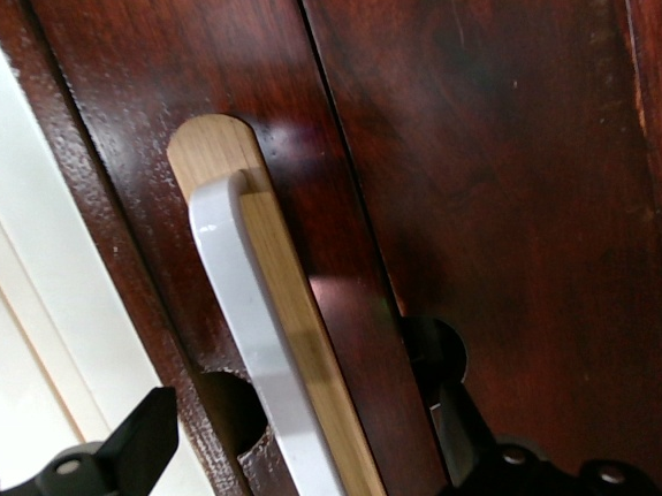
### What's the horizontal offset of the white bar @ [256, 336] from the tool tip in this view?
1.3 centimetres left, more or less.

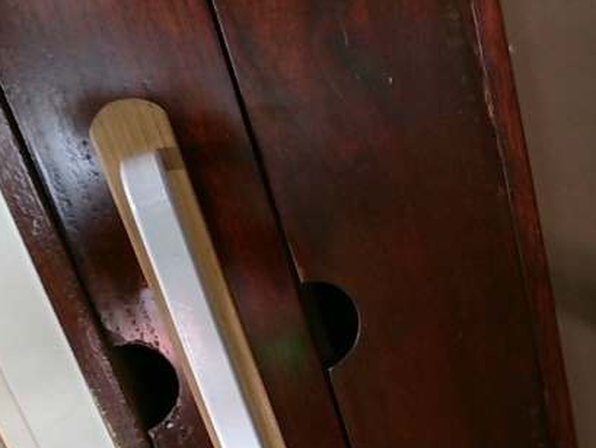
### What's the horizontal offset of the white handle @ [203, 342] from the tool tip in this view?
2.3 centimetres left, more or less.

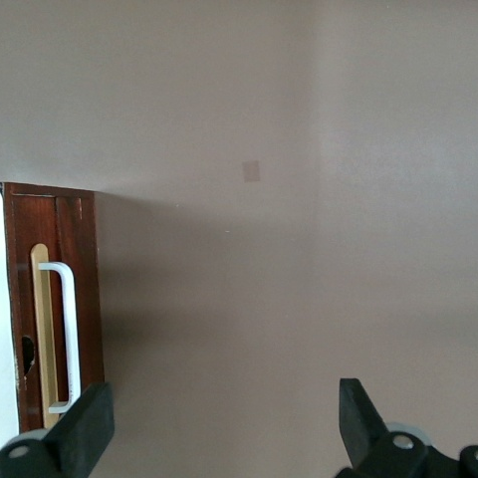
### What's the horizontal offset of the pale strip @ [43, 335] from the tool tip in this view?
21.2 centimetres left, more or less.

